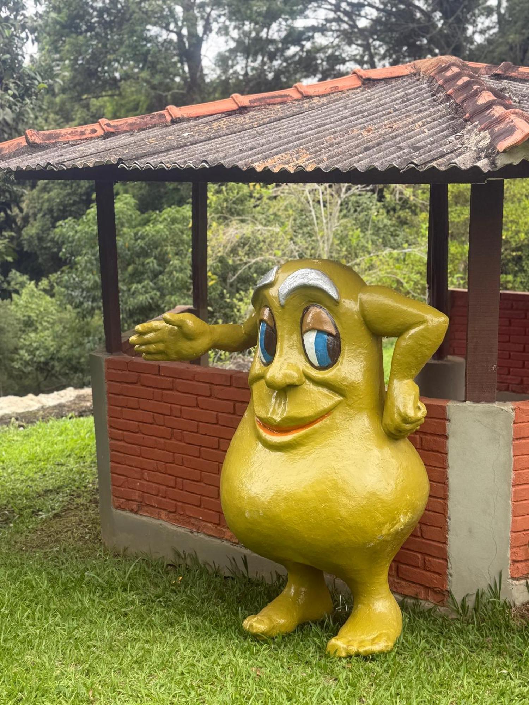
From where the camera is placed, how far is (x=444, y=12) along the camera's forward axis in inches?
747

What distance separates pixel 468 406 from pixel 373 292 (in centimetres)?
78

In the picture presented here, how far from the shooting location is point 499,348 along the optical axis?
24.3 ft

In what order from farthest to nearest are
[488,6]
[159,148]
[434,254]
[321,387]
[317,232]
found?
[488,6] > [317,232] > [434,254] > [159,148] > [321,387]

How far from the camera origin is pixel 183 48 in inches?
811

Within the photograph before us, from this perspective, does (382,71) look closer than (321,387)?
No

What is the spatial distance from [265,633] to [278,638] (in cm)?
6

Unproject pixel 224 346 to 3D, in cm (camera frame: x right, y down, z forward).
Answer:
(-22, -3, 461)

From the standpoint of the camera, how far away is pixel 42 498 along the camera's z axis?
22.7 ft

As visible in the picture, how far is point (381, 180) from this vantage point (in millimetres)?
3686

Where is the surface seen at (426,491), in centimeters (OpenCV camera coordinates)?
(76, 65, 385)

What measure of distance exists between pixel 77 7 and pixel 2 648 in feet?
61.1

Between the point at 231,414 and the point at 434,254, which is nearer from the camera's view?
the point at 231,414

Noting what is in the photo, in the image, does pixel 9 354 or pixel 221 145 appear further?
pixel 9 354

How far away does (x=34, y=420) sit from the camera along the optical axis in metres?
9.94

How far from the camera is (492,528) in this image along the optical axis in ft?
13.1

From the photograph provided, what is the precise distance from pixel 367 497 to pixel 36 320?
44.7 feet

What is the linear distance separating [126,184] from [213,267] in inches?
263

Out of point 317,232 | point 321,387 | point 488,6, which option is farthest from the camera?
point 488,6

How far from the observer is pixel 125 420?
547 cm

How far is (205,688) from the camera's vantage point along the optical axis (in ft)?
11.9

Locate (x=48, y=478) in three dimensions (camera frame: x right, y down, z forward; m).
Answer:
(-1.95, 1.13, 7.41)

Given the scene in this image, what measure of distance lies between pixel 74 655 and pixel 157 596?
2.46 ft
